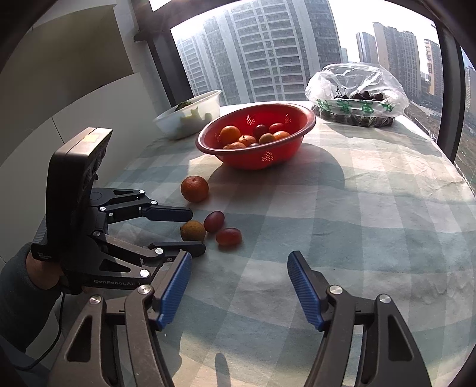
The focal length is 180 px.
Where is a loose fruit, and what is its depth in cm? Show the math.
Pixel: (228, 237)
Edges: (215, 238), (241, 236)
Span in the image = sqrt((241 - 215)**2 + (238 - 236)**2) = 26 px
Physical span ~ 2.6 cm
Depth = focal length * physical span / span in the image = 180 * 2.6 / 26 = 18.0 cm
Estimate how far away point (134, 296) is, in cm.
6.7
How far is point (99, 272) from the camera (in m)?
0.098
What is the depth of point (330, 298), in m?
0.071
